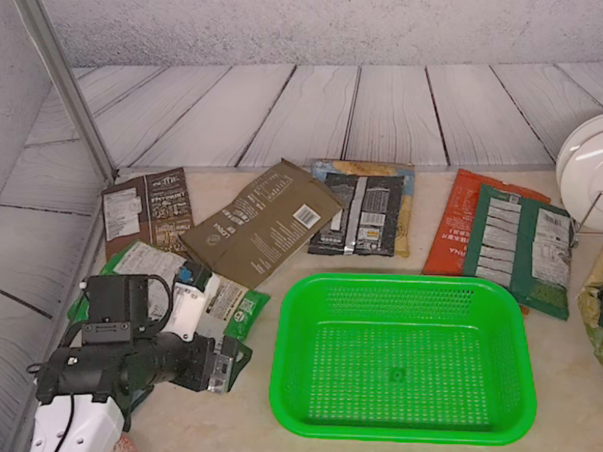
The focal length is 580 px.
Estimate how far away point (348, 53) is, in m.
1.059
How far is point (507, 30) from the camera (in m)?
1.026
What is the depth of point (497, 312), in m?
0.917
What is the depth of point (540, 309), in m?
1.000
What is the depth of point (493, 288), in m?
0.927
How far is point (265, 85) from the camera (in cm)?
111.2
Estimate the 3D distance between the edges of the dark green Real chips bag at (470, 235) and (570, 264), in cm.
18.8
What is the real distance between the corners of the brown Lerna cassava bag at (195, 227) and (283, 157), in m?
0.230
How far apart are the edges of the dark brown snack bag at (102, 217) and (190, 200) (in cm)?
17.2
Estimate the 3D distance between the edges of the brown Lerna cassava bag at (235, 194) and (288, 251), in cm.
16.5
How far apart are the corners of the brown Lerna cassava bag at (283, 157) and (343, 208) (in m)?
0.186
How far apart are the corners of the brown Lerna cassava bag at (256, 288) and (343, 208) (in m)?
0.224
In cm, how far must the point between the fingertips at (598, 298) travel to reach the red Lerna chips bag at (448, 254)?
34.9
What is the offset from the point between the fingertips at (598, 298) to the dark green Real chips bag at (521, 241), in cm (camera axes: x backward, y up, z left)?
-32.3, 5.8, 0.5
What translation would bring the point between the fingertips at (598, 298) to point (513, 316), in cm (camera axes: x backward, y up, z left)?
-13.9, -5.0, 7.1
